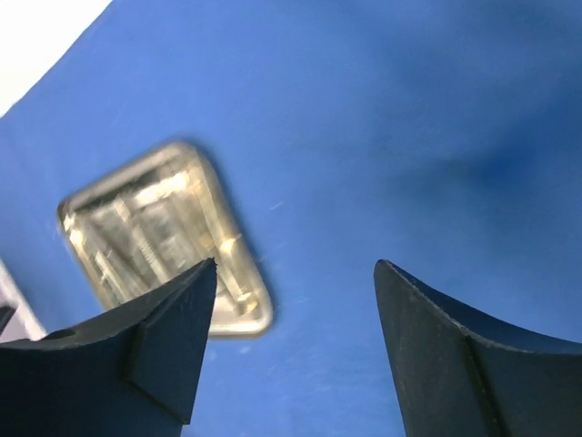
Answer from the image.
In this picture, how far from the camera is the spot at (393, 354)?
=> 12 cm
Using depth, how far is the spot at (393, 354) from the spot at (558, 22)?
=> 14 cm
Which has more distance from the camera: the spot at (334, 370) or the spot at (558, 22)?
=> The spot at (334, 370)
